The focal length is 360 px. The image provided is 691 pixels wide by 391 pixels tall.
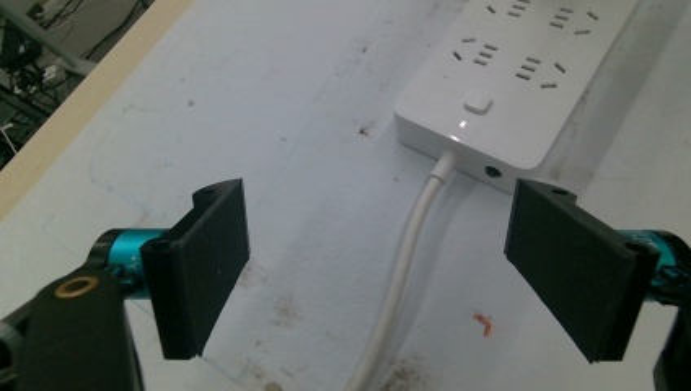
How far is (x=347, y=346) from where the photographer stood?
185mm

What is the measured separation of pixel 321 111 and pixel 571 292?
0.675ft

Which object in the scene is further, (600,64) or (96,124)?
(96,124)

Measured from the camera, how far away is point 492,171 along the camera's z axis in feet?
0.618

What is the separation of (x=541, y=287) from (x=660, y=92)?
191 mm

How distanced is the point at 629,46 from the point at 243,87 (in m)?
0.268

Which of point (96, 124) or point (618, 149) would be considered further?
point (96, 124)

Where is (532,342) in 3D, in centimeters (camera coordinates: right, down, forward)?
(8.8, 7.0, 16.7)

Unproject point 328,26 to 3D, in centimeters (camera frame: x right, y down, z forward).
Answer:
(-1.4, -14.0, 29.1)

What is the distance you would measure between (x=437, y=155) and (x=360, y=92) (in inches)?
3.15

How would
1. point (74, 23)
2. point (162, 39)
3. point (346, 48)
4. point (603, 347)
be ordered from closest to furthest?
1. point (603, 347)
2. point (346, 48)
3. point (162, 39)
4. point (74, 23)

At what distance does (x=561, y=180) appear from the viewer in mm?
195

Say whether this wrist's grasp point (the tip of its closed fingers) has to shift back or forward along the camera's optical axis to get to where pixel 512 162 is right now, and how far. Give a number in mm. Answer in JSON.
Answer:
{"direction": "forward", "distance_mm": 62}

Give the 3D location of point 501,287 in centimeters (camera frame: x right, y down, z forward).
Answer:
(7.9, 4.7, 18.0)

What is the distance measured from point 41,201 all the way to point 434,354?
323 mm

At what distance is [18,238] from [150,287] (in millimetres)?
299

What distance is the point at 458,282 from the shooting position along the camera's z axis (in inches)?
7.30

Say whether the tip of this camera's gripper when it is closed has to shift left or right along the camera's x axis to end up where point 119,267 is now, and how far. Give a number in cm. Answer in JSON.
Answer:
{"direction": "left", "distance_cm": 5.9}

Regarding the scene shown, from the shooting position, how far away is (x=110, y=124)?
307mm

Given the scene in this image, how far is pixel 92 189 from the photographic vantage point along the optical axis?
279 millimetres

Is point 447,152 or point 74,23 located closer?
point 447,152

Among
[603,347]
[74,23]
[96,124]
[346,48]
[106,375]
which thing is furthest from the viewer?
[74,23]

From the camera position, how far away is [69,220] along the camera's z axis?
270 mm

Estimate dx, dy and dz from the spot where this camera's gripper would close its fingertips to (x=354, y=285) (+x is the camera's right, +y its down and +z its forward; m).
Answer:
(-0.005, 0.043, 0.084)

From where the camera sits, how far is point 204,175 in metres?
0.257

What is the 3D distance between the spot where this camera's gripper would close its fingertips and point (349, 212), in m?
0.104

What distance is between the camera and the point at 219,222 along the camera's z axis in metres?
0.087
